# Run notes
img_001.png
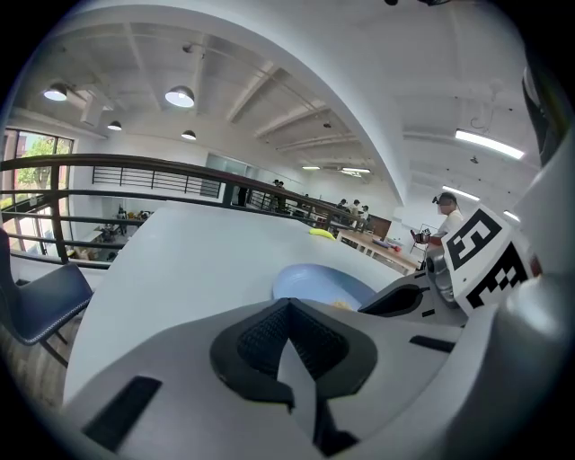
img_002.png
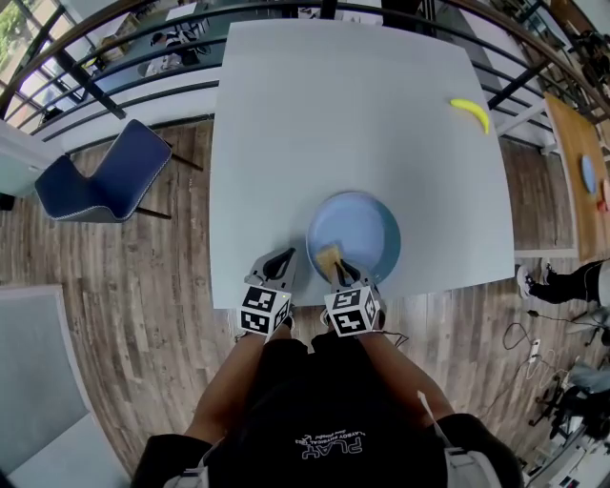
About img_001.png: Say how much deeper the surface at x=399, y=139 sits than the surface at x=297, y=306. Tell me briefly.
By about 2.15 m.
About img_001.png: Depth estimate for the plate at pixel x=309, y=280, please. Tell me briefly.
Estimated at 0.30 m.
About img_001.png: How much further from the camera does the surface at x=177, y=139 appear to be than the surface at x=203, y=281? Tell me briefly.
Around 3.56 m, I think.
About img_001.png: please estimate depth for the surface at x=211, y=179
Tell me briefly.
Approximately 0.81 m.
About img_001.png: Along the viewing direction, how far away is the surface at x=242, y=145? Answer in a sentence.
That's 5.32 m.
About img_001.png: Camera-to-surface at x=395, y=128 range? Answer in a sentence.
Its depth is about 2.00 m.
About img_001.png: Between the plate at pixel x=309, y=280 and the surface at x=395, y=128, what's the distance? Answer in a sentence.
The distance is about 3.64 m.
